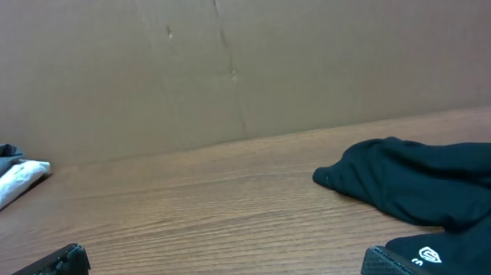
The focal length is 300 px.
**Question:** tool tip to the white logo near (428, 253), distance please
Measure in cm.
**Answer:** 26.1 centimeters

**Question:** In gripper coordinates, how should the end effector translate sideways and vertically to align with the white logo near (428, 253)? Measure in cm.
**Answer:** 18.6 centimeters to the right, then 12.4 centimeters down

